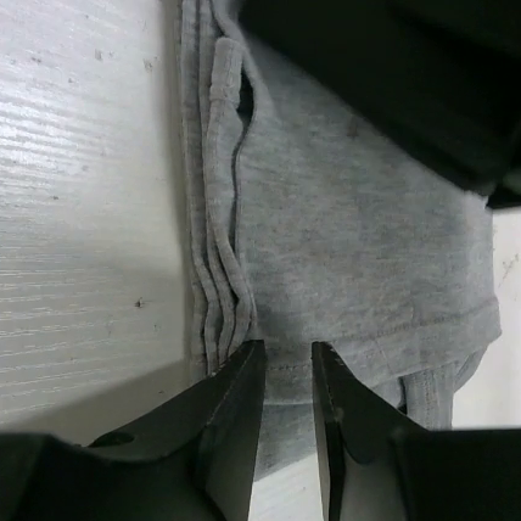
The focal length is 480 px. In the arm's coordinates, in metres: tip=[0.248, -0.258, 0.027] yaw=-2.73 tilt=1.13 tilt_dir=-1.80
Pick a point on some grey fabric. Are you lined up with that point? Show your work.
Grey fabric: at (358, 252)
Where the gripper would land, going straight down: (258, 348)
Offset right in the picture ≈ 0.045 m
Offset up in the picture ≈ 0.031 m
Picture right, in the arm's axes = (cos(yaw), sin(yaw)) = (cos(-2.73), sin(-2.73)) = (-0.916, -0.400)
Picture up, in the arm's axes = (-sin(yaw), cos(yaw)) = (0.400, -0.916)
Move = offset right × picture right + offset up × picture up = 0.045 × (-0.916, -0.400) + 0.031 × (0.400, -0.916) = (-0.029, -0.046) m
Goal = tip + move = (0.248, -0.258) + (-0.029, -0.046) = (0.219, -0.304) m
Length of the move = √((-0.029)² + (-0.046)²) = 0.054 m
Lined up (within 0.02 m)? 0.054 ≥ 0.02, so no
